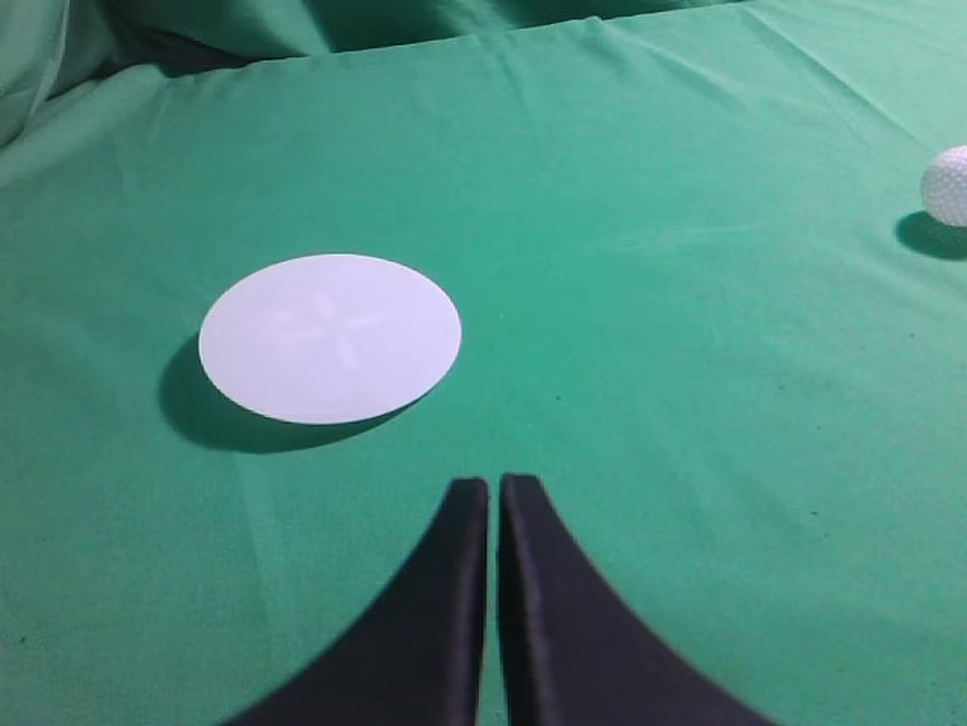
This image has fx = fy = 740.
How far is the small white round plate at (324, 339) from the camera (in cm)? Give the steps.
Physical size: about 11.6 cm
Edge pixels: (200, 339), (460, 339)
Apparent size = 460 - 200 = 260 px
Distance from the camera = focal length * physical size / apparent size = 740 * 11.6 / 260 = 33.0 cm
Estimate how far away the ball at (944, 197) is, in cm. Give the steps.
Physical size: about 3.4 cm
Edge pixels: (944, 152), (944, 223)
Apparent size = 223 - 152 = 71 px
Distance from the camera = focal length * physical size / apparent size = 740 * 3.4 / 71 = 35.4 cm
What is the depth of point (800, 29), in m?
0.61
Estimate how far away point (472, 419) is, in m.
0.30
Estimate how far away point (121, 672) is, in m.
0.23
